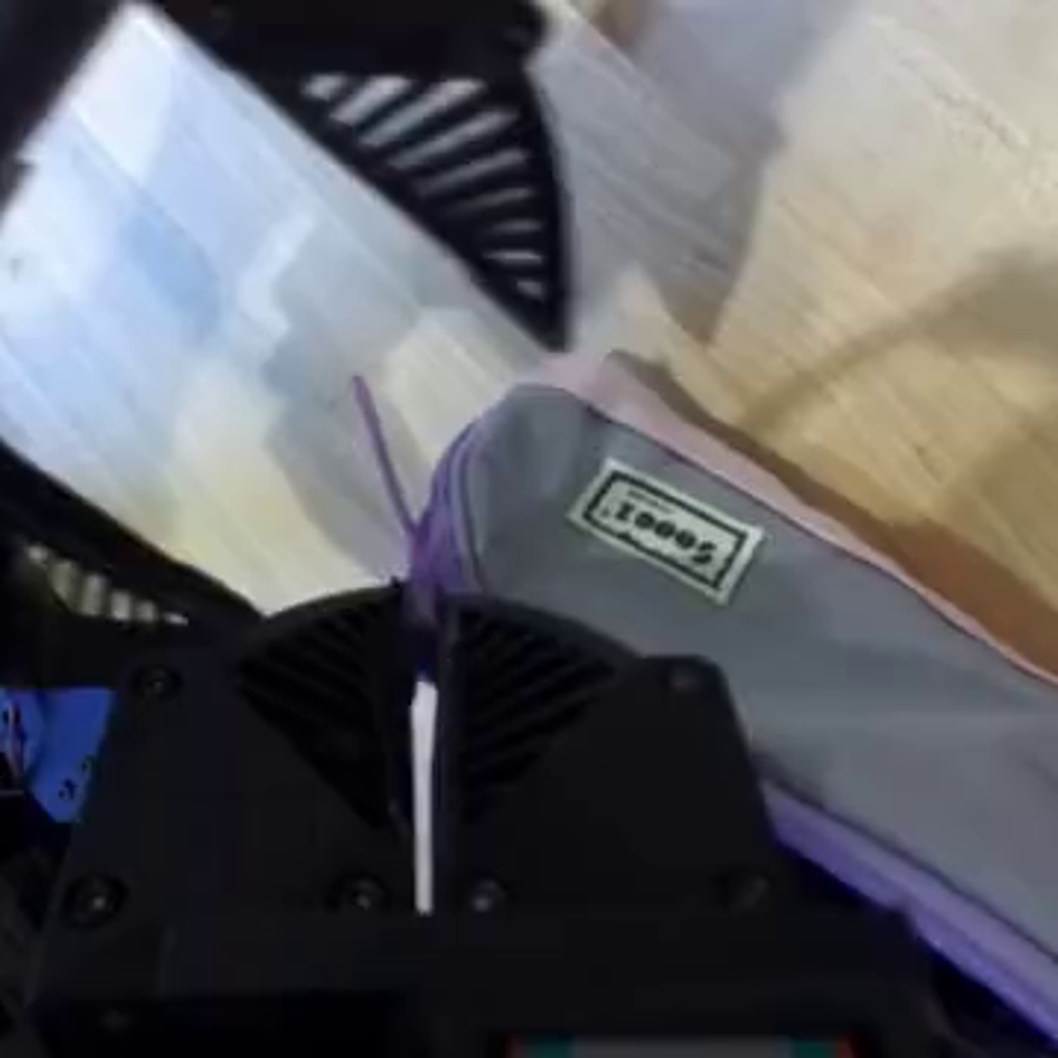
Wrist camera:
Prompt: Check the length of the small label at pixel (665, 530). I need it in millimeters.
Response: Approximately 39 millimeters.

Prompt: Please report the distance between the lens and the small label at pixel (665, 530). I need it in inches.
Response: Close to 9.5 inches.

